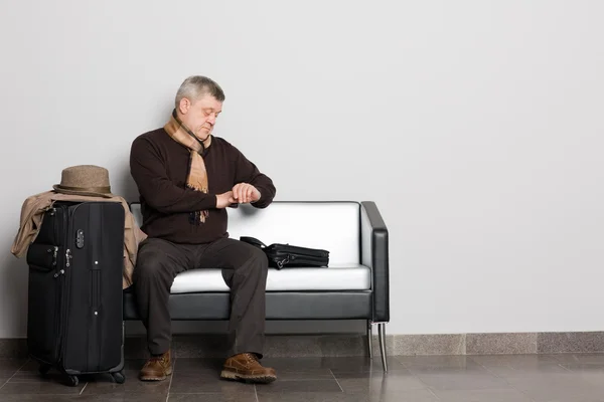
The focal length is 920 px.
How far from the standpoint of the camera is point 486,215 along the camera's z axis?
448 centimetres

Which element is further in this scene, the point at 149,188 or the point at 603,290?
the point at 603,290

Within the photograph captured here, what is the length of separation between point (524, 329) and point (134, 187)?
2.00 metres

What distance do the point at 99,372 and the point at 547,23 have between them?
8.79ft

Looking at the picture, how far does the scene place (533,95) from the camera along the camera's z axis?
4.51 m

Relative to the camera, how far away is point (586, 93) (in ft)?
14.9

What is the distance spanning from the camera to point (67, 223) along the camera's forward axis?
3.49m

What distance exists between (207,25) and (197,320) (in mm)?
1398

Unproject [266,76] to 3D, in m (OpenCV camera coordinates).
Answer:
(-0.17, -0.59, 4.37)

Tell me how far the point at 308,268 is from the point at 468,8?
62.3 inches

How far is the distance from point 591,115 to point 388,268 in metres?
1.45

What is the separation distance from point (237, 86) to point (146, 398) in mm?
1644

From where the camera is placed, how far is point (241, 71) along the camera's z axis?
14.3ft

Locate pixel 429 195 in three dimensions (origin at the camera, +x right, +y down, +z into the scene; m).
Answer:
(0.62, -0.03, 4.45)

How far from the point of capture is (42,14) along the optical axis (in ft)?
14.0

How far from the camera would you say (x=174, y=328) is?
431cm

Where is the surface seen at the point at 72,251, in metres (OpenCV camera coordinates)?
(-0.87, 0.19, 3.49)

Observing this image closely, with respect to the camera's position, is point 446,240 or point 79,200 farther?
point 446,240

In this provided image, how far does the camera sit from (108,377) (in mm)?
3689

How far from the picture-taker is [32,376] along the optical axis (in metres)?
3.76

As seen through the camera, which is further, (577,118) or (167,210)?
(577,118)
